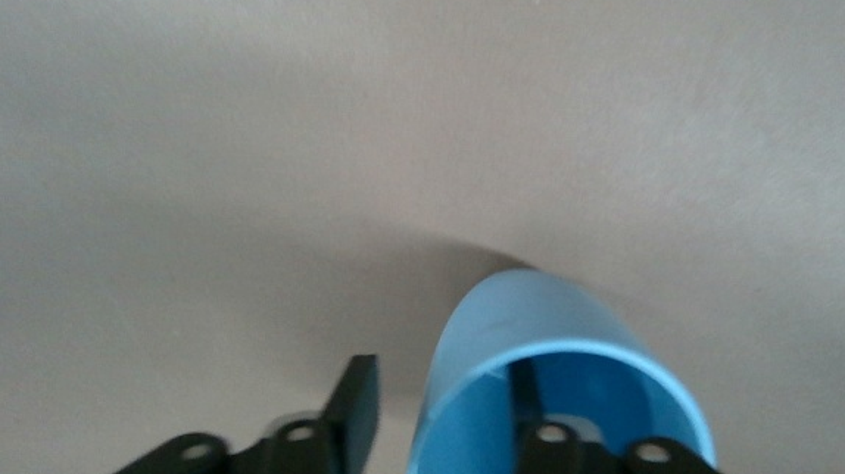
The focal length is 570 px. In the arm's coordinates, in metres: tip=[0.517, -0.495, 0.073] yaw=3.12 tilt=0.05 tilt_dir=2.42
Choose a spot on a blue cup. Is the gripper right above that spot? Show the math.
Blue cup: pixel (599, 380)
Spot straight below the gripper: (439, 411)
Gap right in the image ≈ 0.051 m
Gap up in the image ≈ -0.002 m
Image right, in the arm's axes = (cos(yaw), sin(yaw)) = (cos(3.12), sin(3.12)) = (-1.000, 0.022)
Image up, in the arm's axes = (-sin(yaw), cos(yaw)) = (-0.022, -1.000)
Move = gap right · image right + gap up · image up = 0.051 · (-1.000, 0.022) + (-0.002) · (-0.022, -1.000) = (-0.051, 0.003) m
Target = tip + move = (0.517, -0.495) + (-0.051, 0.003) = (0.466, -0.492) m
Distance to move = √((-0.051)² + 0.003²) = 0.051 m
Lined up (within 0.02 m)? 0.051 ≥ 0.02, so no
